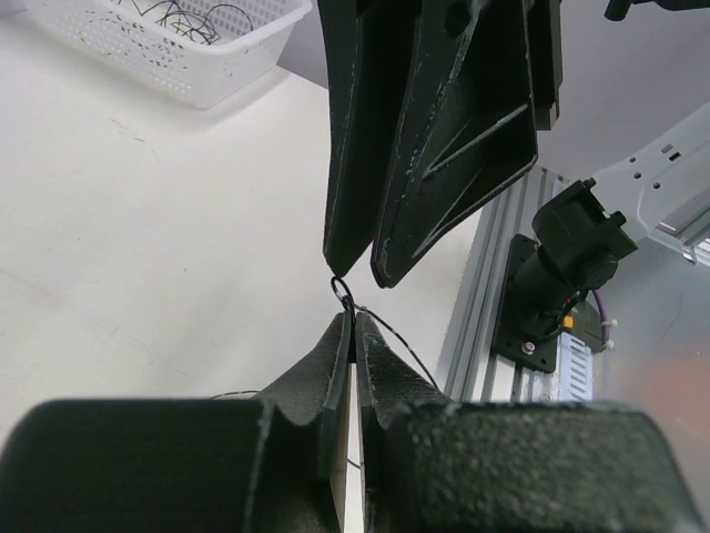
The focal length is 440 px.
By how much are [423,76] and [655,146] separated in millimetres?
364

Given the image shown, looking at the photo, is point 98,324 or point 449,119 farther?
point 98,324

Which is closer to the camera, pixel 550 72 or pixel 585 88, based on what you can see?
pixel 550 72

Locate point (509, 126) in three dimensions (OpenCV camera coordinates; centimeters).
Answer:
(5.4, -5.2, 15.4)

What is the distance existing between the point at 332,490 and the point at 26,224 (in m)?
0.462

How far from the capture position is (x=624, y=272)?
61.1 cm

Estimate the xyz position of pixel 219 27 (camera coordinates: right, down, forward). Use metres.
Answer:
(-0.227, -0.404, 0.709)

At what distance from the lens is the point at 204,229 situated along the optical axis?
17.89 inches

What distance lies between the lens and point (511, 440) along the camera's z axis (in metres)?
0.032

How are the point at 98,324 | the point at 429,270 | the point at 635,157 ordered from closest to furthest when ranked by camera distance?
the point at 98,324 < the point at 635,157 < the point at 429,270

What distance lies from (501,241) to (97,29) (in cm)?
58.1

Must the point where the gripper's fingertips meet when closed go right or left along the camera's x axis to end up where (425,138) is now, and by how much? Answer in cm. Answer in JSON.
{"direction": "right", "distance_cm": 2.2}

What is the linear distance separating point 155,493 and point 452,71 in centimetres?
13.1

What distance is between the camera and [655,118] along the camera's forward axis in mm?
619

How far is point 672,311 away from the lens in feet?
1.920

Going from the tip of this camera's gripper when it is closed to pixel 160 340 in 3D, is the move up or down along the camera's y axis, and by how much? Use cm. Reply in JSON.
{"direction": "down", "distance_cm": 3.9}

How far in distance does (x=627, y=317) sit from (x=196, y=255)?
52.8 centimetres

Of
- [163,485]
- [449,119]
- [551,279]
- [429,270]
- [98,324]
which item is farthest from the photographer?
[429,270]

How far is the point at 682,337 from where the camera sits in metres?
0.558

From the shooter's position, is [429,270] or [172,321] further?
[429,270]

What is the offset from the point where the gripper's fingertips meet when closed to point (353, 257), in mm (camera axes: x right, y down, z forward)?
(0, -23, 7)

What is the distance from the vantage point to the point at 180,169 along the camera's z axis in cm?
49.8

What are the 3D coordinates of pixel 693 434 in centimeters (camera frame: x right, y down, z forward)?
(36.2, 17.3, 46.2)

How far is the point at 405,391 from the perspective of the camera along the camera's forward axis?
0.270 ft

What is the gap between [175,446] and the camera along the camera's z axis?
0.032m

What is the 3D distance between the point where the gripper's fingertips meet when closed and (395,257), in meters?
0.028

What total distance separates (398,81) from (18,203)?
16.97 inches
